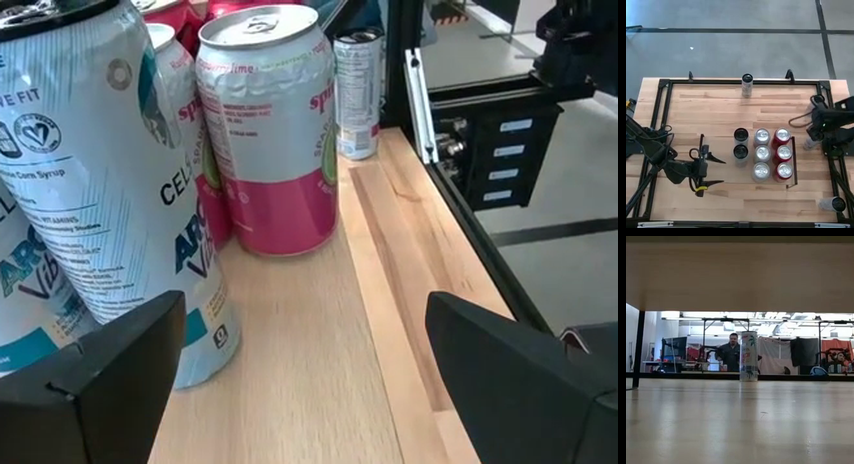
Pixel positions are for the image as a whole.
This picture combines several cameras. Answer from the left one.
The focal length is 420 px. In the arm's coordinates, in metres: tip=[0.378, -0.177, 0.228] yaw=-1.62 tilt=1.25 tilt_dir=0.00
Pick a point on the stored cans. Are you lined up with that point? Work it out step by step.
Stored cans: pixel (75, 170)
Spot straight below the gripper: (328, 461)
Gap right in the image ≈ -0.058 m
Gap up in the image ≈ 0.026 m
Image right, in the arm's axes = (cos(yaw), sin(yaw)) = (cos(-1.62), sin(-1.62)) = (-0.049, -0.999)
Image up, in the arm's axes = (-sin(yaw), cos(yaw)) = (0.999, -0.049)
Move = gap right × image right + gap up × image up = -0.058 × (-0.049, -0.999) + 0.026 × (0.999, -0.049) = (0.029, 0.057) m
New position = tip + move = (0.378, -0.177) + (0.029, 0.057) = (0.407, -0.120) m
Distance to move = √(0.029² + 0.057²) = 0.064 m
Lined up (within 0.02 m)? 0.064 ≥ 0.02, so no
